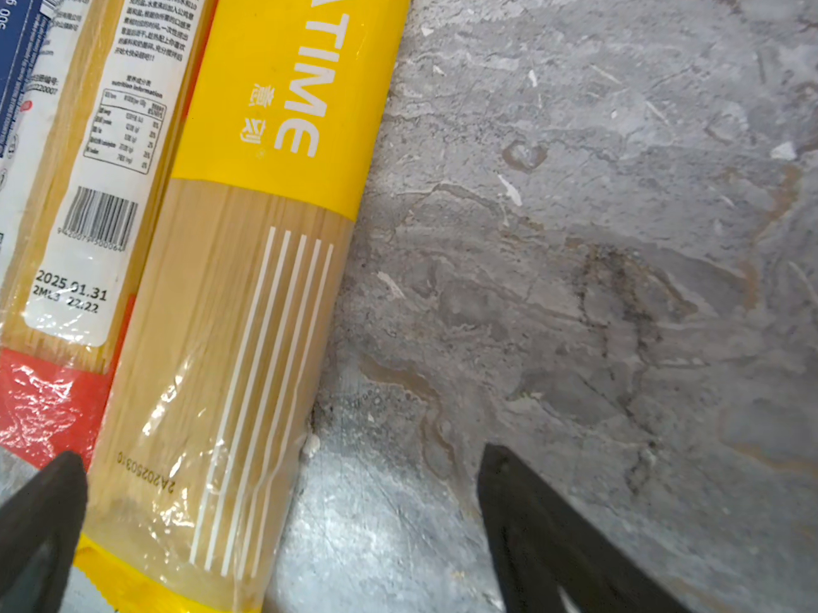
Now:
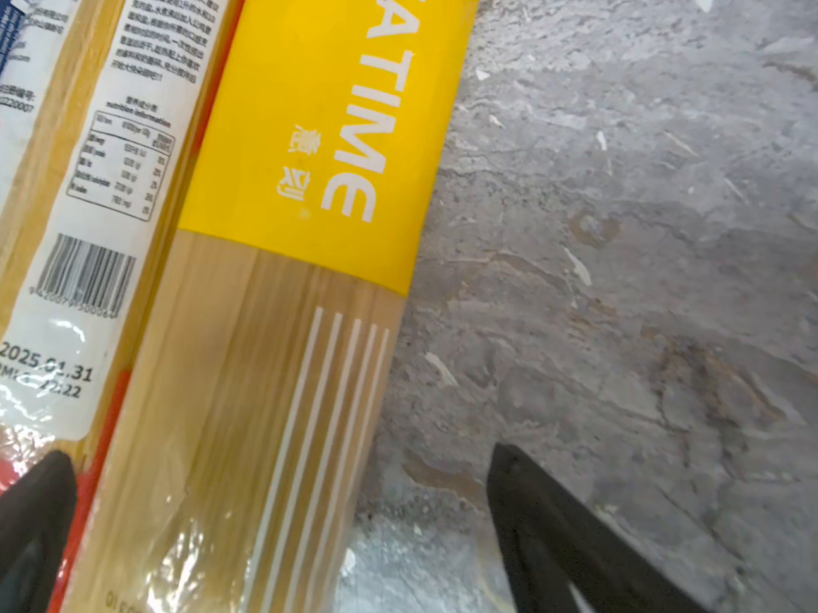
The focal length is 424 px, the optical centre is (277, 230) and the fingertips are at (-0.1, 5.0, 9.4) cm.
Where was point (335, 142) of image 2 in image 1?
[285, 95]
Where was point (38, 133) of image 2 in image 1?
[61, 110]
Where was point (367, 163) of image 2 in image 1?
[311, 110]
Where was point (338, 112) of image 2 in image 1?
[287, 70]
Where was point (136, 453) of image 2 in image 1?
[138, 352]
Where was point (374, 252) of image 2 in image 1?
[318, 181]
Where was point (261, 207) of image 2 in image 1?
[228, 152]
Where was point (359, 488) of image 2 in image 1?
[315, 377]
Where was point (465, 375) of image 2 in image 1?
[411, 288]
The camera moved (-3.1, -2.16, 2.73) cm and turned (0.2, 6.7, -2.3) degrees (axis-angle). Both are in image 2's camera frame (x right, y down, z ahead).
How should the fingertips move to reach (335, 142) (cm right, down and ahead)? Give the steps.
In image 1: (285, 95)
Lens distortion: small
Corrected for the turn = (285, 95) rotated by (-0.2, -6.7, 2.3) degrees = (241, 96)
Shift in x = 241 − 335 = -94 px
Pixels from centre = 241 − 277 = -36 px
Depth = (focal length × move right − pixels from centre × move ahead) ÷ shift = (424 × (-3.1) − (-36) × 2.73) ÷ (-94) = (-1314.4 − (-98.28)) ÷ (-94) = -1216.12 ÷ (-94) = 12.9 cm
Right of the camera ≈ 1.8 cm
Down from the camera ≈ -2.5 cm
Offset = (right, down, depth) − fingertips = (1.8, -2.5, 12.9) − (-0.1, 5.0, 9.4) = (1.9, -7.5, 3.5) cm
If I closed now, would that point be between the fingertips? no
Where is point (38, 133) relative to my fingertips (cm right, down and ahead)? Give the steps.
In image 1: (61, 110)
Lens distortion: small
Corrected for the turn = (61, 110) rotated by (-0.2, -6.7, 2.3) degrees = (0, 93)
Shift in y = 93 − 133 = -40 px
Pixels from centre = 93 − 230 = -137 px
Depth = (focal length × move down − pixels from centre × move ahead) ÷ shift = (424 × (-2.16) − (-137) × 2.73) ÷ (-40) = (-915.84 − (-374.01)) ÷ (-40) = -541.83 ÷ (-40) = 13.5 cm
Right of the camera ≈ -7.5 cm
Down from the camera ≈ -2.9 cm
Offset = (right, down, depth) − fingertips = (-7.5, -2.9, 13.5) − (-0.1, 5.0, 9.4) = (-7.4, -7.9, 4.1) cm
If I closed now, would that point be between the fingertips? no
